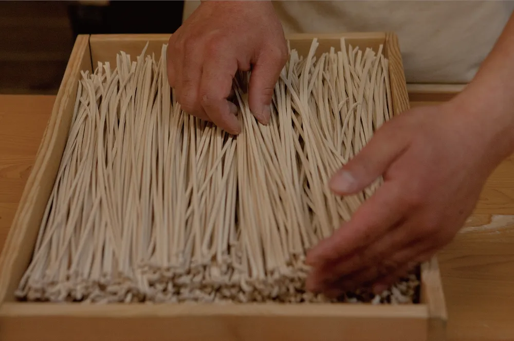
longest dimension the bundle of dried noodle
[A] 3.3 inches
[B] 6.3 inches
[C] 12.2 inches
C
